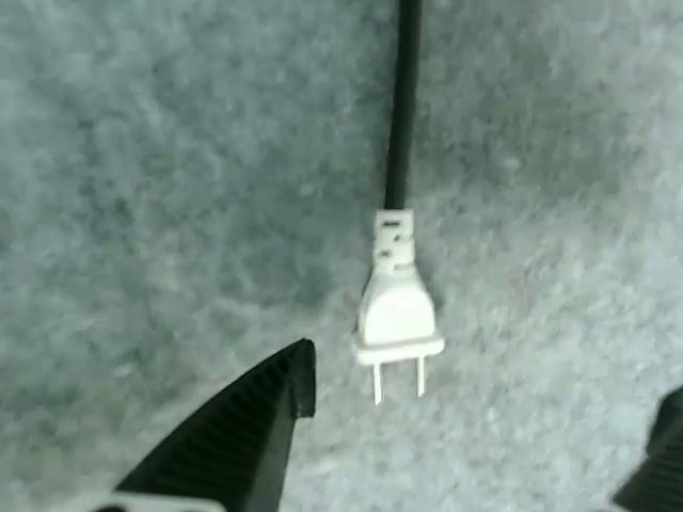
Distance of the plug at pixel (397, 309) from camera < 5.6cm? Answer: no
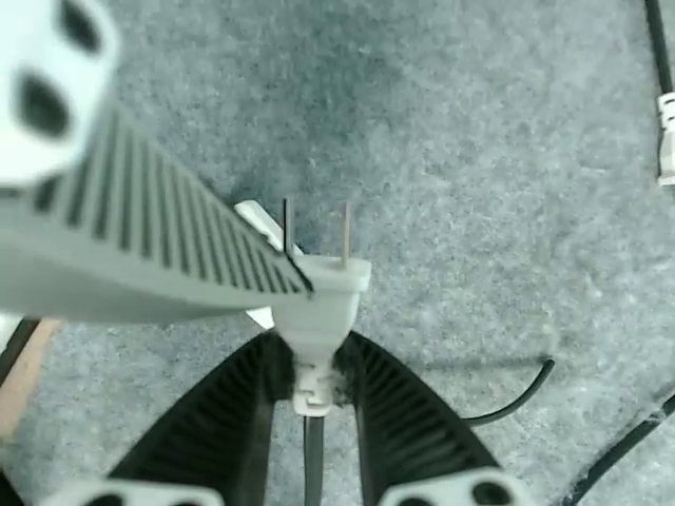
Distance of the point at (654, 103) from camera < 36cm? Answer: yes
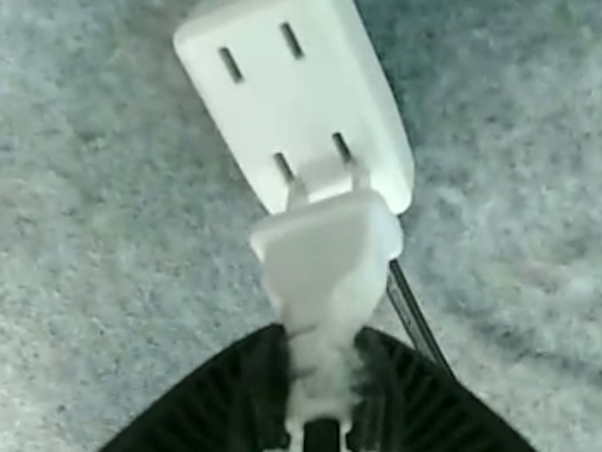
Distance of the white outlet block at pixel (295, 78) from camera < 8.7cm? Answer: no
